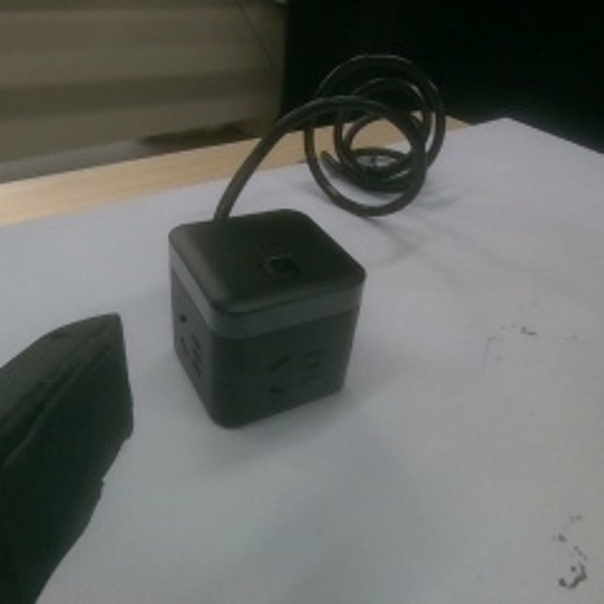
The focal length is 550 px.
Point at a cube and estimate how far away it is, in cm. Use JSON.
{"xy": [268, 313], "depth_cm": 18.0}
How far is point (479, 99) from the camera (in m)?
0.88
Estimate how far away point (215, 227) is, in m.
0.21
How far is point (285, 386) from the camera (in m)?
0.21
